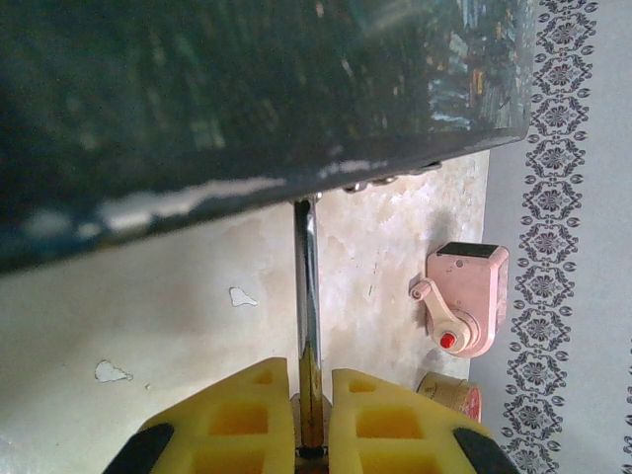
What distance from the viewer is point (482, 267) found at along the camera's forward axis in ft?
0.98

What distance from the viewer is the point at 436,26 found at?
63 mm

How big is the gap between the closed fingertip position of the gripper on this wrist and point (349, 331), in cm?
13.1

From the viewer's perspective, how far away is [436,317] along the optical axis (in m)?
0.31

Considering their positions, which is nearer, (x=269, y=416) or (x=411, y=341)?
(x=269, y=416)

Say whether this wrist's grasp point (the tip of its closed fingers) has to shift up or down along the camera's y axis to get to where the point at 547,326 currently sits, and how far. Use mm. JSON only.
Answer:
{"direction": "down", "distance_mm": 83}

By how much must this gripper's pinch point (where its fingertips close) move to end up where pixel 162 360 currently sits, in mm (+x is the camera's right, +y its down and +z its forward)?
(-47, 4, 28)

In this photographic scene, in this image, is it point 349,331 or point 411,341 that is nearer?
point 349,331

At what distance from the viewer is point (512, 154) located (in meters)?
0.57

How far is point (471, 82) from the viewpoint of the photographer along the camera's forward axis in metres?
0.08

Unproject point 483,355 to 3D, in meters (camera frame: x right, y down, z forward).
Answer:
(0.254, 0.169, 0.564)

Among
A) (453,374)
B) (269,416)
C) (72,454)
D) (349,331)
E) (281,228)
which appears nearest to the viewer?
(269,416)

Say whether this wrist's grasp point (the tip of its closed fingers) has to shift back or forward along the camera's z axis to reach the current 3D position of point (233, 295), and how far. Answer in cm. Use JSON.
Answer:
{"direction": "forward", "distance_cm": 5.1}

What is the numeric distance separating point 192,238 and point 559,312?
0.55 m

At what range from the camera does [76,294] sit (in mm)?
99

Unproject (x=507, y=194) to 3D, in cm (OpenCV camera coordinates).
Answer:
(29.0, -6.8, 56.8)

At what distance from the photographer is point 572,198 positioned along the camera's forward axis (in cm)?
52.2

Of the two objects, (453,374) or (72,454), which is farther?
(453,374)

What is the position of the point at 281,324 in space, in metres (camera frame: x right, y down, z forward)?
(-0.012, 0.037, 0.171)

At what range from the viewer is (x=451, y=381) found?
1.104ft

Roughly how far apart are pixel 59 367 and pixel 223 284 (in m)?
0.06

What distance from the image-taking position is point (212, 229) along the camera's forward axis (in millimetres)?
135

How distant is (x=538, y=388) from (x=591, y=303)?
0.436 ft

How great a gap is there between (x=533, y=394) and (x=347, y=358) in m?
0.44

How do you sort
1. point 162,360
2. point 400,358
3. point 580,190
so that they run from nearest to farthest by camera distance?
point 162,360 → point 400,358 → point 580,190

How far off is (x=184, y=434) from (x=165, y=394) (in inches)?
2.80

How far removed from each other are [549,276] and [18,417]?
59.2 centimetres
